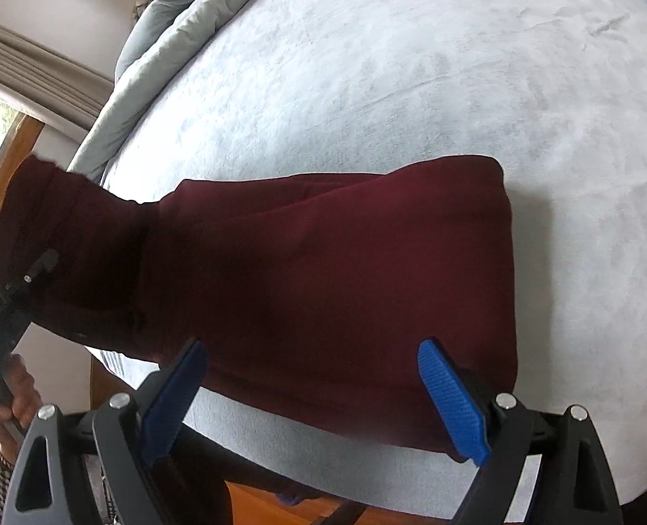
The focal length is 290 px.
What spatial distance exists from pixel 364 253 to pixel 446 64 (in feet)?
0.683

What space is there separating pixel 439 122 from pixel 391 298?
151 mm

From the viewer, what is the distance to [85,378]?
1038mm

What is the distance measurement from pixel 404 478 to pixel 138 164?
680mm

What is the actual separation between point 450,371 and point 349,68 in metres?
0.319

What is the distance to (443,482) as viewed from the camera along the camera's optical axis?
13.2 centimetres

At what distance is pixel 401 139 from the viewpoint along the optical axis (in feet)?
0.697

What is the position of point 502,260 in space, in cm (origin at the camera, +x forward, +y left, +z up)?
(12.6, -9.0, 0.1)

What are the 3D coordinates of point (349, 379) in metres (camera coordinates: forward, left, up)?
(0.157, -0.015, -0.067)

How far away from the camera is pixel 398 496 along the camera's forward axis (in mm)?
143

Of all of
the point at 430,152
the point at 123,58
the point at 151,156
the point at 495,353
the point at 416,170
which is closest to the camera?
the point at 495,353

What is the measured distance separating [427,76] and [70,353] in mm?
1651

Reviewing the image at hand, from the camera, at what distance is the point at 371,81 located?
250mm

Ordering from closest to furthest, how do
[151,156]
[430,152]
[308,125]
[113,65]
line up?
[430,152] < [308,125] < [151,156] < [113,65]

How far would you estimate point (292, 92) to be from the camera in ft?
1.031

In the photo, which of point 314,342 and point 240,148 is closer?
point 314,342

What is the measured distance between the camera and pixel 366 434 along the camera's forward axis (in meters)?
0.150

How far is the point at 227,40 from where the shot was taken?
0.525 meters

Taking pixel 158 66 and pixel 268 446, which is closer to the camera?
pixel 268 446

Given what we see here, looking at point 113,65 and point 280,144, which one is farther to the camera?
point 113,65

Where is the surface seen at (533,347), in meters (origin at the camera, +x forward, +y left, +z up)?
(0.128, -0.120, -0.047)

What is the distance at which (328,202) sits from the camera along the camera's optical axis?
182 millimetres

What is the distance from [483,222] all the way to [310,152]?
0.599 ft
